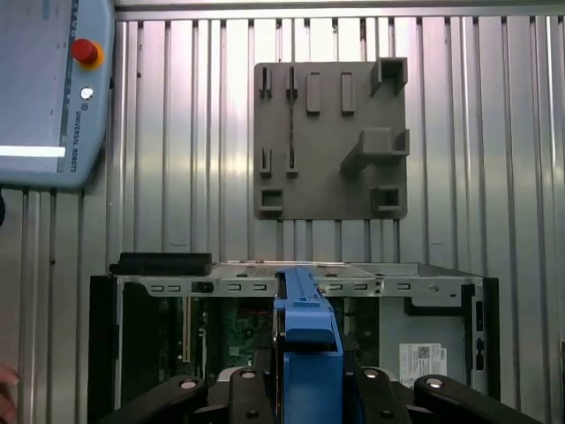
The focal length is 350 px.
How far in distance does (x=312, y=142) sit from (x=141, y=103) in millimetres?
248

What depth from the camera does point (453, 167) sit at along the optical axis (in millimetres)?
482

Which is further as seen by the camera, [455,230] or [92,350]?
[455,230]

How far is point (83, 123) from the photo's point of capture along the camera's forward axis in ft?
1.484

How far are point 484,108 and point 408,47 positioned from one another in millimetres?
137

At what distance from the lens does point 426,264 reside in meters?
0.455

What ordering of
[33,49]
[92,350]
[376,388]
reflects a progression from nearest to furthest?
[376,388]
[92,350]
[33,49]

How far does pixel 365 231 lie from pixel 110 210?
35.5cm

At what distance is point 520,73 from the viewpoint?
487 millimetres

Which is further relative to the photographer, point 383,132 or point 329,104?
point 329,104

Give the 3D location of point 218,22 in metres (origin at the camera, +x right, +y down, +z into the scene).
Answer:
(-0.090, -0.279, 0.497)

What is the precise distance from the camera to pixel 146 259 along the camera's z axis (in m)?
0.337

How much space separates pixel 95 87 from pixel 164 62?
3.98 inches

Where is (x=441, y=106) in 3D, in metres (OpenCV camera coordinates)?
(0.225, -0.155, 0.486)

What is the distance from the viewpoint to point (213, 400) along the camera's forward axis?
111mm

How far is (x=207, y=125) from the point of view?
49.3cm

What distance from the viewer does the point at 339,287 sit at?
1.003ft

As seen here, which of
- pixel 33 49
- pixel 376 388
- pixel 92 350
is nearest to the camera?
pixel 376 388

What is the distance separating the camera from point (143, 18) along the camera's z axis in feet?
1.637

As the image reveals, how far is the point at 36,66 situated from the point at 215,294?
1.344 ft

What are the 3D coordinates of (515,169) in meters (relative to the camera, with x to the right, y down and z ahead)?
(0.324, -0.066, 0.479)

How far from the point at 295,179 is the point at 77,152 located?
0.288 meters

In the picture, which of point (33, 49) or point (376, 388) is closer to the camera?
point (376, 388)
